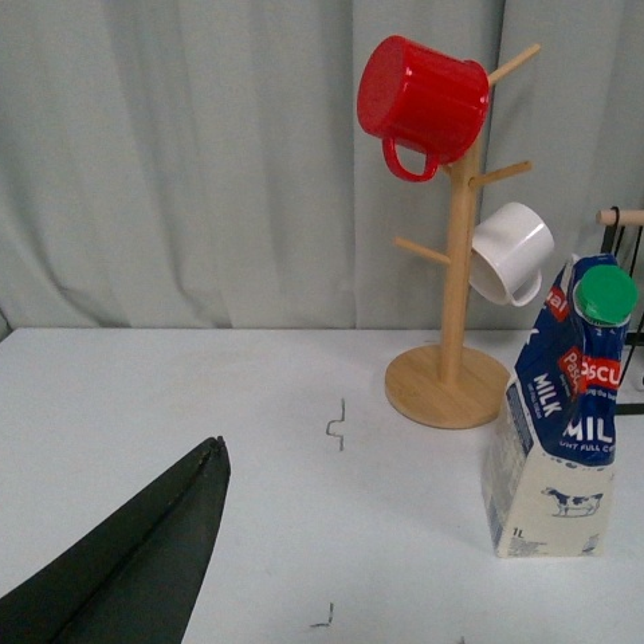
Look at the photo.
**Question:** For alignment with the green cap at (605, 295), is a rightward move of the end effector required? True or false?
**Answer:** True.

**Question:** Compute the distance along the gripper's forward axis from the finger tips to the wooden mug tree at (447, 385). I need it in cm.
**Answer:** 33.7 centimetres.

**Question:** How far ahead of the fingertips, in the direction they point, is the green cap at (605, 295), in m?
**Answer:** 0.162 metres.

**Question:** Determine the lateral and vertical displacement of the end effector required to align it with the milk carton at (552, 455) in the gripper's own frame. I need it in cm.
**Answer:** 8.2 centimetres right; 13.9 centimetres down.

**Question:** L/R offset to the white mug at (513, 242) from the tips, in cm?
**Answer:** 9.6 centimetres right.

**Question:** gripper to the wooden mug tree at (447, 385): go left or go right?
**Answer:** Right.

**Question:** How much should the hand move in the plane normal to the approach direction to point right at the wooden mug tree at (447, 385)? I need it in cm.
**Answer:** 4.7 centimetres right; 23.0 centimetres down.

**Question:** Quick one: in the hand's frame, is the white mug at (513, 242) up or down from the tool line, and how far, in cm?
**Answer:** 9.1 centimetres down.

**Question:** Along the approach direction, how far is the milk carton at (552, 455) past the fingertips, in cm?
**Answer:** 14.4 centimetres.

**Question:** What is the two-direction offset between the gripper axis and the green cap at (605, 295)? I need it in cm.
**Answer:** 10.0 centimetres right; 4.9 centimetres down.

